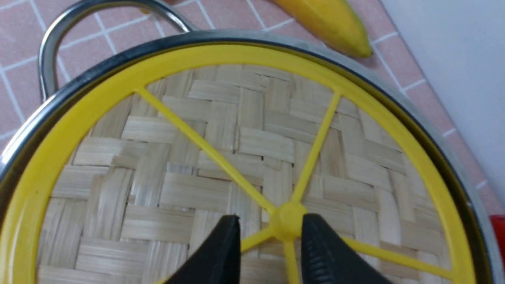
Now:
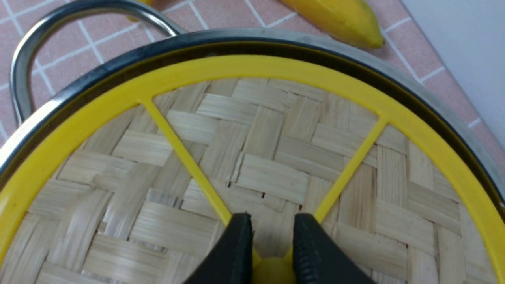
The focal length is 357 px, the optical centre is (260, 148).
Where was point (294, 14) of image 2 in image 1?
[292, 20]
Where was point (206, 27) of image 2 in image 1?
[211, 24]
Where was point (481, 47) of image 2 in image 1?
[457, 64]
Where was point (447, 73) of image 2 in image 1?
[427, 85]
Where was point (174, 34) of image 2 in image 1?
[186, 31]
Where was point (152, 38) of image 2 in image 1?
[161, 31]
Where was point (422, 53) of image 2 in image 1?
[405, 65]
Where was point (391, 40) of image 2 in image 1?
[378, 51]
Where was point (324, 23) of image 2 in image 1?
[320, 31]
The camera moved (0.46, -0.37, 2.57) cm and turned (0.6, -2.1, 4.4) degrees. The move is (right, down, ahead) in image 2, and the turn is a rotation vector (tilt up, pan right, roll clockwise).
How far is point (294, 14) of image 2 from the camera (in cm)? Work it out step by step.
Same point in image 1: (292, 20)
Lens distortion: small
Corrected for the turn = (292, 20) rotated by (-0.6, 2.1, -4.4) degrees = (295, 21)
Shift in y = 21 - 14 = 7 px, too small to triangulate
Depth by eye ~ 28.4 cm
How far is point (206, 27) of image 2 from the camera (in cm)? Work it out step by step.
Same point in image 1: (211, 24)
Lens distortion: small
Corrected for the turn = (211, 24) rotated by (-0.6, 2.1, -4.4) degrees = (215, 32)
Shift in x = 215 - 206 = 9 px, too small to triangulate
Depth by eye ~ 27.7 cm
